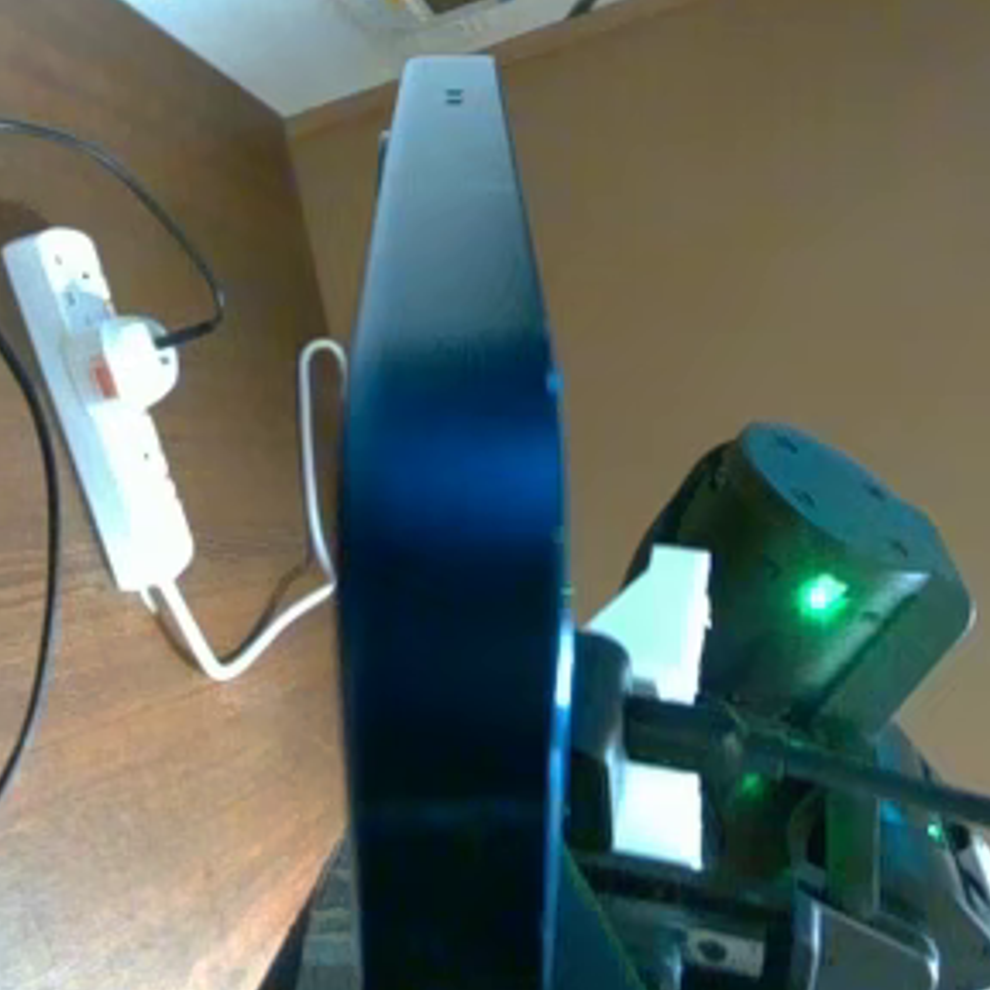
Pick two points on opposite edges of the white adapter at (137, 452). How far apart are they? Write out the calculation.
Physical size ≈ 20.6 cm
Edge pixels: (63, 228), (178, 574)
Size in pixels = √((178 − 63)² + (574 − 228)²) = 365 px
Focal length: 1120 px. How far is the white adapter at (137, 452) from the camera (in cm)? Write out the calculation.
Distance = focal length × physical size ÷ size in pixels = 1120 × 20.6 ÷ 365 = 63.2 cm
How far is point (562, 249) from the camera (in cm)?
98.9
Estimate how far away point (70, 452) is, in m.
0.622
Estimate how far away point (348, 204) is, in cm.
106.7
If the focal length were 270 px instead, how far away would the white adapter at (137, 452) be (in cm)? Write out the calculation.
Distance = focal length × physical size ÷ size in pixels = 270 × 20.6 ÷ 365 = 15.2 cm
